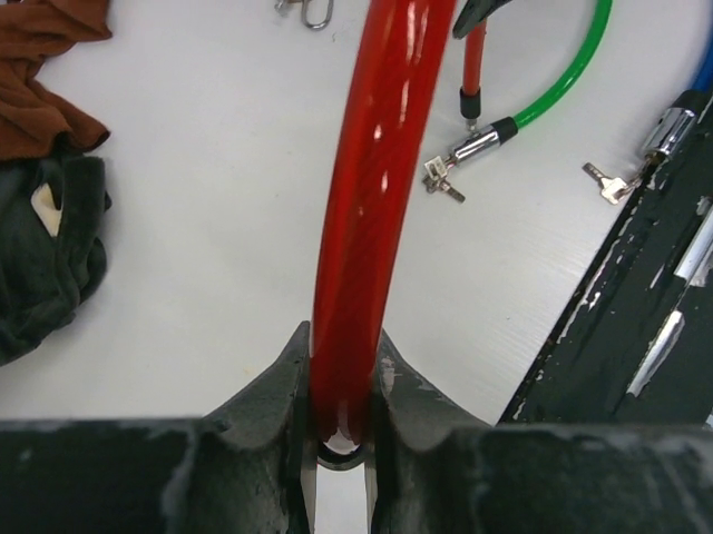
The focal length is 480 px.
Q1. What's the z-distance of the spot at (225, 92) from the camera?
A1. 48.7cm

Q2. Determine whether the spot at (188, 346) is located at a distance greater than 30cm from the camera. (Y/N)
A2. Y

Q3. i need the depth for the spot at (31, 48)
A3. 52.4cm

